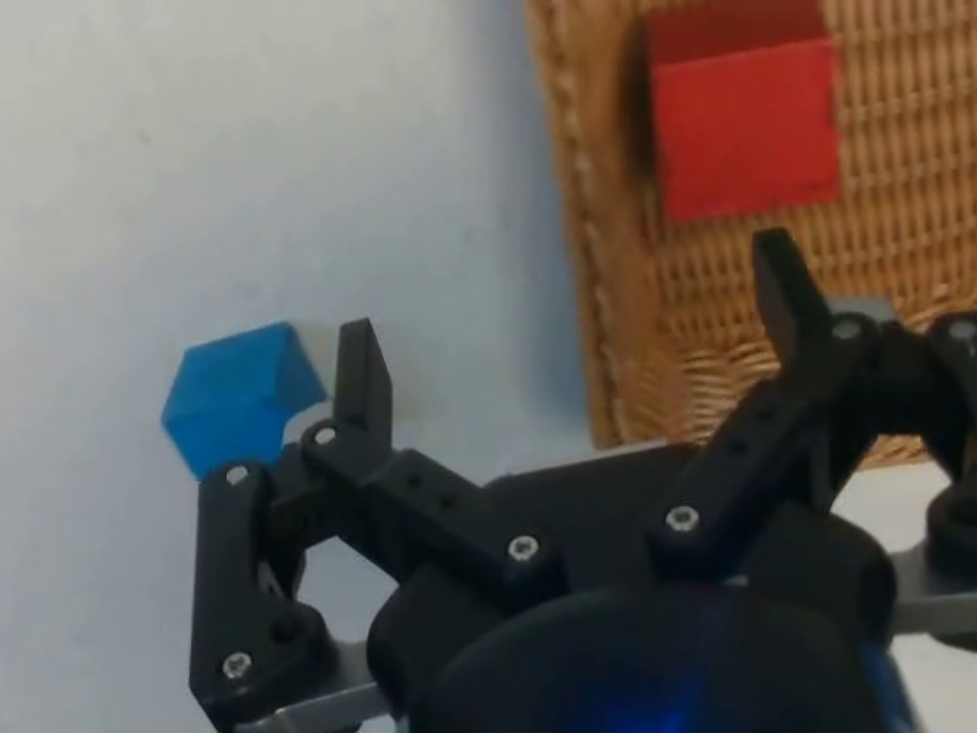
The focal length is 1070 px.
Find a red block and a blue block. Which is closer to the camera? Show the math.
Red block: pixel (742, 69), depth: about 30.6 cm
Blue block: pixel (239, 388), depth: about 41.6 cm
Depths: 30.6 < 41.6
Answer: red block
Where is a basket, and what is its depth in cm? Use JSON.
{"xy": [676, 346], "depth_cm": 41.7}
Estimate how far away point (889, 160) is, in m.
0.372
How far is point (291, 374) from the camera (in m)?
0.430
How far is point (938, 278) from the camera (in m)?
0.397
